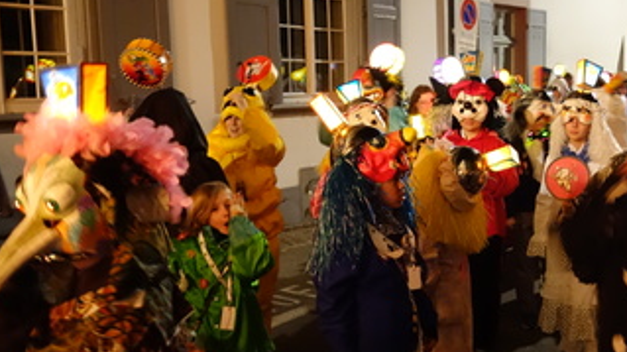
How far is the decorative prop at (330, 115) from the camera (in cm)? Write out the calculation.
Edges: (315, 95), (340, 128)
Physical span ≈ 15.9 cm
Apparent span = sqrt((340 - 315)^2 + (128 - 95)^2) = 41 px
Focal length ≈ 820 px
Distance from the camera = focal length * physical span / apparent span = 820 * 15.9 / 41 = 318.0 cm
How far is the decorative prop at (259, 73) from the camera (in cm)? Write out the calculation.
Edges: (235, 73), (278, 73)
Physical span ≈ 27.3 cm
Apparent span = 278 - 235 = 43 px
Distance from the camera = focal length * physical span / apparent span = 820 * 27.3 / 43 = 520.6 cm
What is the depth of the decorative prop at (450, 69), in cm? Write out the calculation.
Edges: (432, 72), (465, 72)
Physical span ≈ 24.9 cm
Apparent span = 465 - 432 = 33 px
Distance from the camera = focal length * physical span / apparent span = 820 * 24.9 / 33 = 618.7 cm
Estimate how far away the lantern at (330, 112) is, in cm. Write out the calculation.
Edges: (315, 95), (340, 128)
Physical span ≈ 16.0 cm
Apparent span = sqrt((340 - 315)^2 + (128 - 95)^2) = 41 px
Distance from the camera = focal length * physical span / apparent span = 820 * 16.0 / 41 = 320.0 cm
